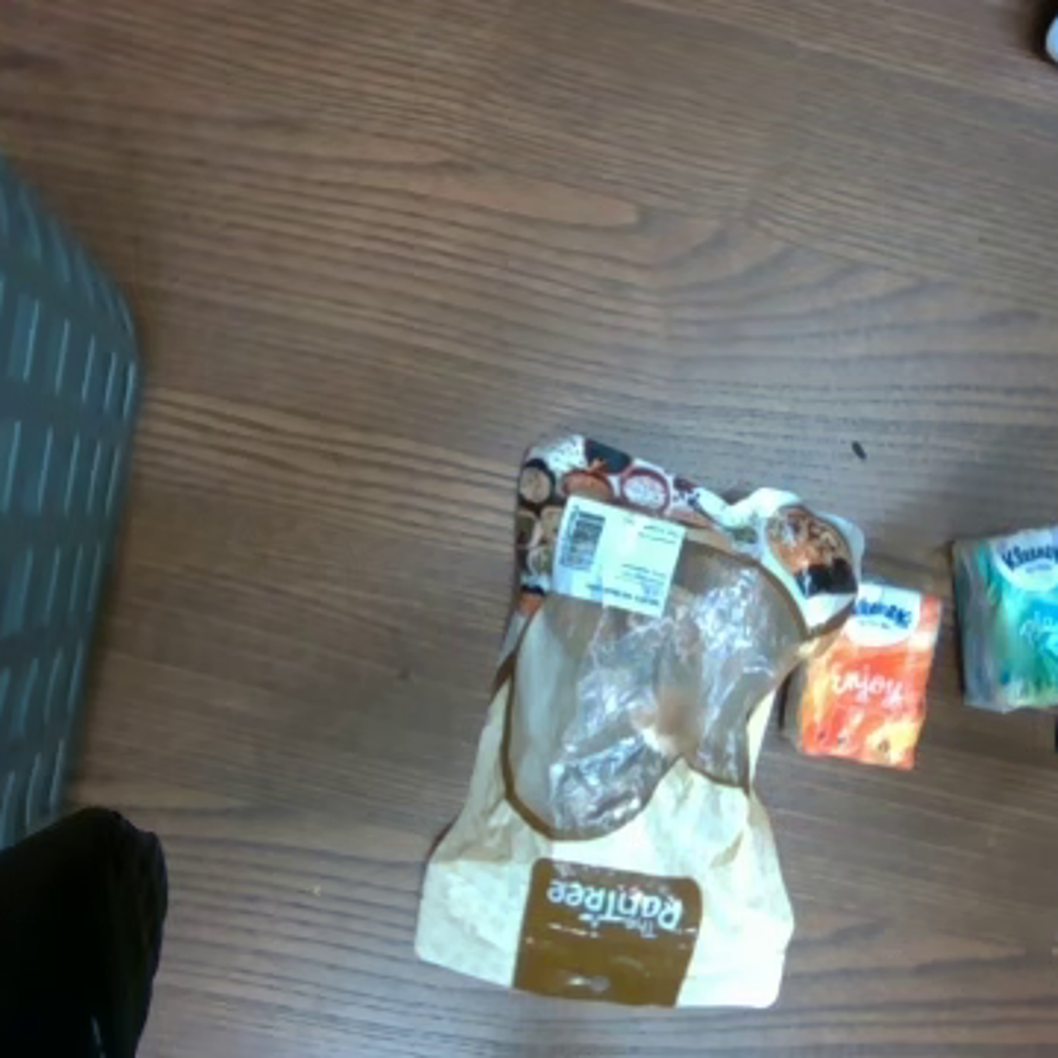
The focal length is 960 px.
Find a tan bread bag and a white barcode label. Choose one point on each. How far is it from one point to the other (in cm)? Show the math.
Tan bread bag: at (606, 891), depth ≈ 37.4 cm
White barcode label: at (618, 545), depth ≈ 37.9 cm
Difference in the image plane ≈ 13.6 cm
Depth difference = 37.9 - 37.4 = 0.5 cm
Distance = √(difference in the image plane² + depth difference²) = √(13.6² + 0.5²) = 13.6 cm
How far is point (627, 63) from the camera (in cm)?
41.1
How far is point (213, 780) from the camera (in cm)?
39.2
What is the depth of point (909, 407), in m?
0.421
